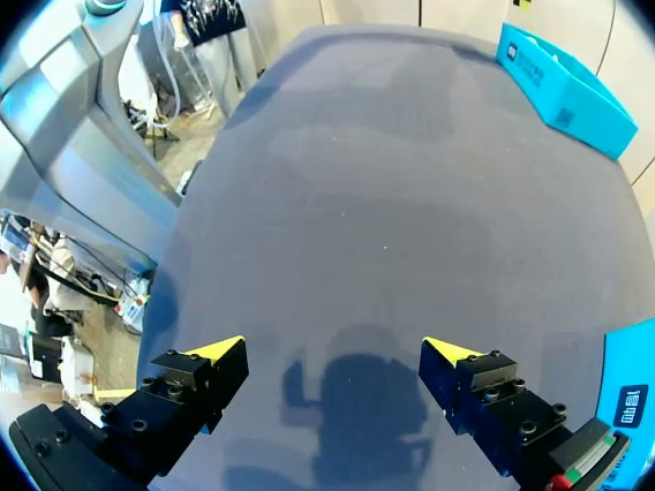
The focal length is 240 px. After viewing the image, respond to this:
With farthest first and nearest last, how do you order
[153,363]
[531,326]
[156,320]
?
[156,320]
[531,326]
[153,363]

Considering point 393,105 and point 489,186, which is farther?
point 393,105

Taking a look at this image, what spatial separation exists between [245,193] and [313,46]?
54.8 centimetres

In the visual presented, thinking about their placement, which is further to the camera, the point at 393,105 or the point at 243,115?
the point at 243,115

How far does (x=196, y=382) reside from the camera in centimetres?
6.5

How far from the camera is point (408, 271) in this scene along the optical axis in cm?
23.4

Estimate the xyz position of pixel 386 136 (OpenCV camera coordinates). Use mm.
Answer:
(84, -156, 315)

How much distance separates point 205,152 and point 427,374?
1.932 m

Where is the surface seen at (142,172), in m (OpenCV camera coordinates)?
(-0.480, -0.193, 0.474)

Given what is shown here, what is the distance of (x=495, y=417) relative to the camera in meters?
0.044

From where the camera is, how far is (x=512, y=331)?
186 millimetres

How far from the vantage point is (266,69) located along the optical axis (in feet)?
1.597

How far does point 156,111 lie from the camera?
1.579 m

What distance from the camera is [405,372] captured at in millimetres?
194

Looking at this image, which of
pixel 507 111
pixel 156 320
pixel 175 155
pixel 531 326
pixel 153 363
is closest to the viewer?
pixel 153 363

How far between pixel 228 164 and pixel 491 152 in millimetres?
401

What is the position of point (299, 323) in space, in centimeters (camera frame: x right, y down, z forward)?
(-2.8, 7.7, 23.0)

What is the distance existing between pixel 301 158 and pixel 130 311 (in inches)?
36.79

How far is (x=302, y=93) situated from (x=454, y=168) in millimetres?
311

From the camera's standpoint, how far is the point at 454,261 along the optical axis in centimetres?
22.9

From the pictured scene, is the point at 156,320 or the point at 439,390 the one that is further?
the point at 156,320

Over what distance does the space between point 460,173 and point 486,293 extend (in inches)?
6.18

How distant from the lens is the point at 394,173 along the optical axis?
286 mm
